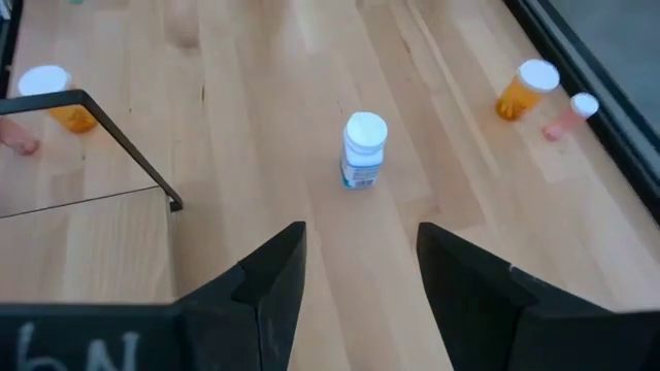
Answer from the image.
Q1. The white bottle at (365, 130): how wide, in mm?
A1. 40 millimeters

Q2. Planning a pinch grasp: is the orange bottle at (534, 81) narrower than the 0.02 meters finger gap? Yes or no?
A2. no

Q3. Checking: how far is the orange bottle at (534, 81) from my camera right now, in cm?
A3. 37.7 centimeters

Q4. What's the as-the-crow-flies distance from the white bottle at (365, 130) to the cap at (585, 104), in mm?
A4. 262 millimeters

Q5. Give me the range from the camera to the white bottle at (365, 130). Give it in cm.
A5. 31.7 centimeters

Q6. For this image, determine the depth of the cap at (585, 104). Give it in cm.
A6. 37.2 centimeters

